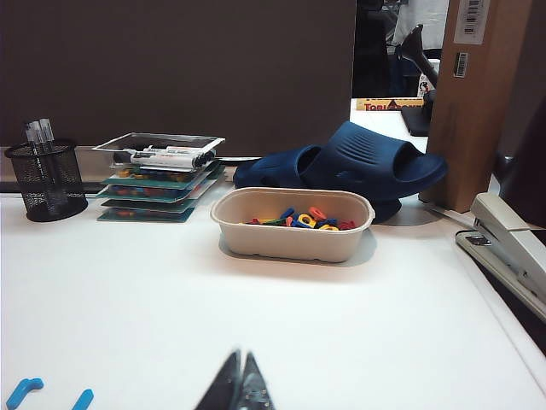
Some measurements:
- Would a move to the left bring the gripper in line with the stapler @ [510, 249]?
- no
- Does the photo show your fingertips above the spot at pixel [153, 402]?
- yes
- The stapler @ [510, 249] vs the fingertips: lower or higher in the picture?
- higher
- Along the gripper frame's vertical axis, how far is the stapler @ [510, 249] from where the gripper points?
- down: 0.162 m
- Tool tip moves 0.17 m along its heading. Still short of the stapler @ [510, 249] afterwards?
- yes
